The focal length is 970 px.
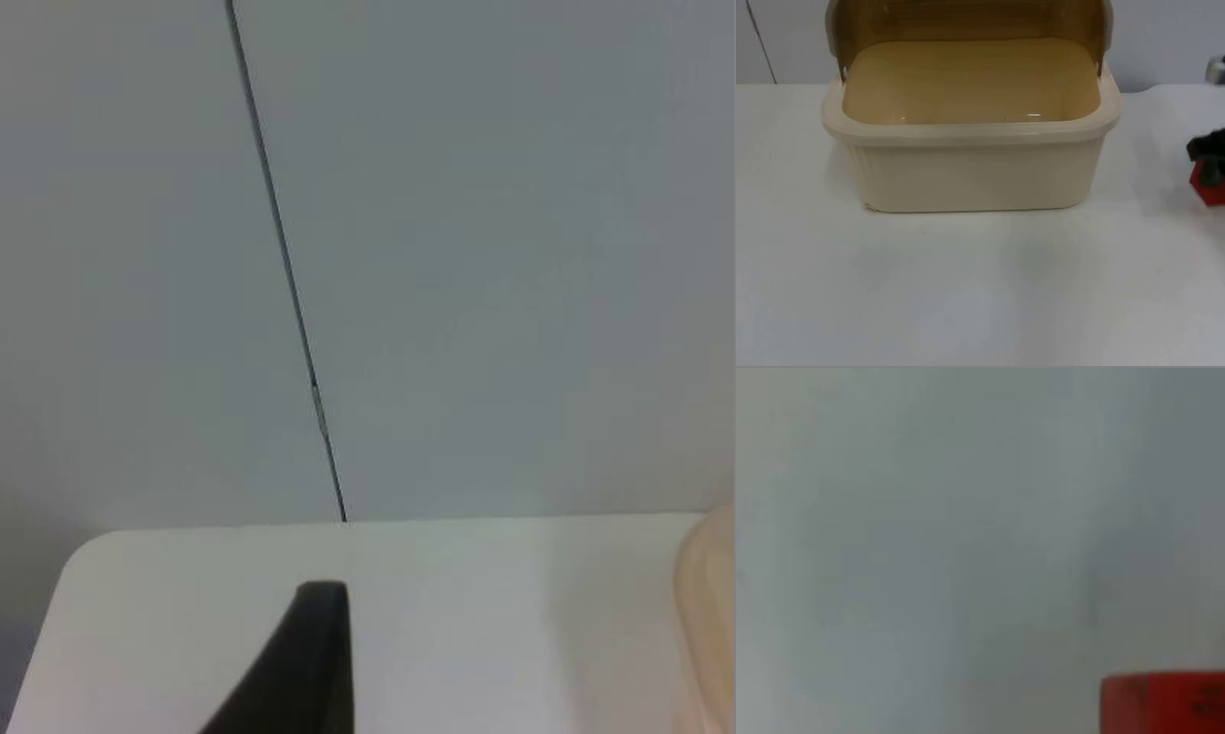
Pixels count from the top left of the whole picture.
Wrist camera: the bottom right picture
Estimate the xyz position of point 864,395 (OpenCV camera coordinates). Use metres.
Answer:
(-0.021, -0.028, 0.180)

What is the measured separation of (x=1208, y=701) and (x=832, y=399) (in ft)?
0.350

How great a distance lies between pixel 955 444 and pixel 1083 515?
2.7 cm

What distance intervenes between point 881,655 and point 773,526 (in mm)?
31

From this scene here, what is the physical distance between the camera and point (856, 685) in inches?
6.91

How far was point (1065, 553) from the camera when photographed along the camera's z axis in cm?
17.6

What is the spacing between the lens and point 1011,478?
0.178 m

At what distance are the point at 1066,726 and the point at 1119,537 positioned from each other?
0.036m

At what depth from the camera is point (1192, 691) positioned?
0.097m

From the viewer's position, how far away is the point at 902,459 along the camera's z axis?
179 mm

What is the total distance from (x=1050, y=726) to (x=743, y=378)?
0.279 ft

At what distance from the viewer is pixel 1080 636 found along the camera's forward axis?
0.175m

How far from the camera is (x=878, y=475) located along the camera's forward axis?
179 mm

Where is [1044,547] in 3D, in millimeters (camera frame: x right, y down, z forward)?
(12, -1, 177)

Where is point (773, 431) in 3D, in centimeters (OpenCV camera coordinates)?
(-3.8, -2.2, 18.1)

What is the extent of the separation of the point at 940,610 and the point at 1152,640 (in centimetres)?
3.9

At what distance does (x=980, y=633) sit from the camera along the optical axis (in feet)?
0.576

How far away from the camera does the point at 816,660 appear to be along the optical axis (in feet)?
0.579
